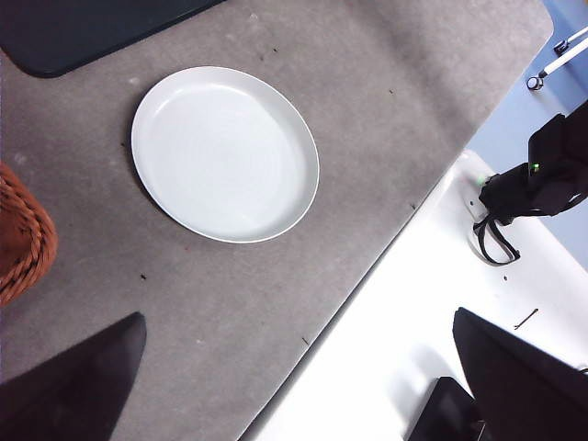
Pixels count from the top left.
Query: Where's the wicker basket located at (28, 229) relative to the claw, left or right?
A. right
B. left
Result: B
Query: Which way is the plate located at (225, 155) from the fingertips, left or right, and how far?
A. 77 mm to the right
B. 77 mm to the left
Result: B
Query: how far do the fingers have to go forward to get to the plate
A. 311 mm
B. 210 mm
Result: A
